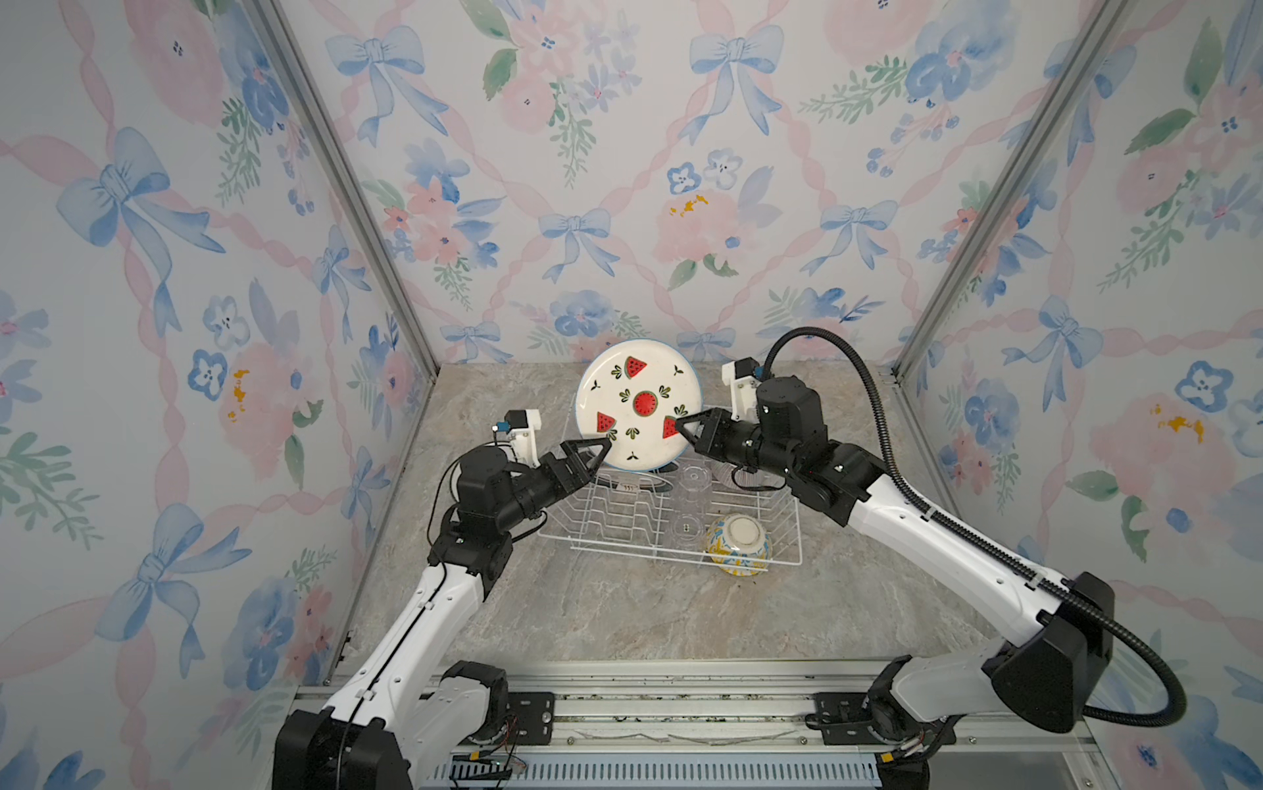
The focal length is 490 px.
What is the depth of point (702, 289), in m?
1.086
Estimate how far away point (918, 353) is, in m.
1.162
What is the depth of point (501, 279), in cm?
106.8
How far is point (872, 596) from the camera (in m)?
0.877
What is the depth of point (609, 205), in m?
0.946
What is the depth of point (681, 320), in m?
1.158
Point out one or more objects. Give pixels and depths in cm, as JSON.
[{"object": "blue yellow patterned bowl", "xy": [735, 534], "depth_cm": 87.1}, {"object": "clear faceted glass front", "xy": [693, 505], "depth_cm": 93.8}]
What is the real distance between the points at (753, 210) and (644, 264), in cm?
24.2
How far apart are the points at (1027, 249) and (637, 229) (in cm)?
70.0
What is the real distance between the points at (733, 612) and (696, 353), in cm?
62.3
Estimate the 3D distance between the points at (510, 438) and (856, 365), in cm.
46.5
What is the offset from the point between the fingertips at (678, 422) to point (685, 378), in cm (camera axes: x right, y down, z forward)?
1.0, -6.7, 0.0
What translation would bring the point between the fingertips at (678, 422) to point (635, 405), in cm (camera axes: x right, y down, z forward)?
-6.4, -2.6, 2.2
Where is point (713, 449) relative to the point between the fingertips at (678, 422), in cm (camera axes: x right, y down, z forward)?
3.8, 3.5, -9.8
